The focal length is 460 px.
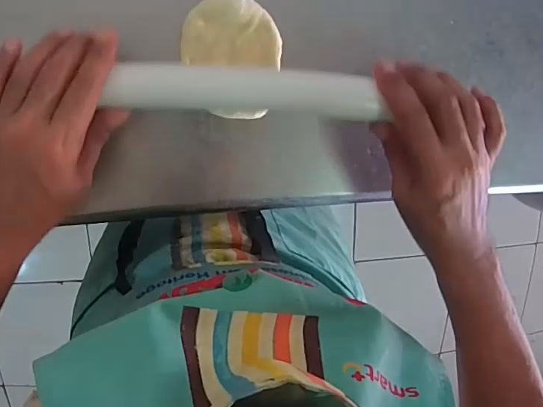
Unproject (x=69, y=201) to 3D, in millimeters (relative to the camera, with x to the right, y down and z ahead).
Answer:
(-134, -2, 286)

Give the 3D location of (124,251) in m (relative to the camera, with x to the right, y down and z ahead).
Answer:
(-0.153, 0.050, 0.463)

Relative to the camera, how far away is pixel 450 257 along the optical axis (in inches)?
13.01

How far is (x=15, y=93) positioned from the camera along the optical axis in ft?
0.849

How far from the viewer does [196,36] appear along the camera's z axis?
0.353 meters

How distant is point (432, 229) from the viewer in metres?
0.332

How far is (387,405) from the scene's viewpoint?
247mm

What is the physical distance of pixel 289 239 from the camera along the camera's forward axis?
1.714 feet

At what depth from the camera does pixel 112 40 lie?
28.2 centimetres

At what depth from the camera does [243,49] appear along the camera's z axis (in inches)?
14.18

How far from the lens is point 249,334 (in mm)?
290
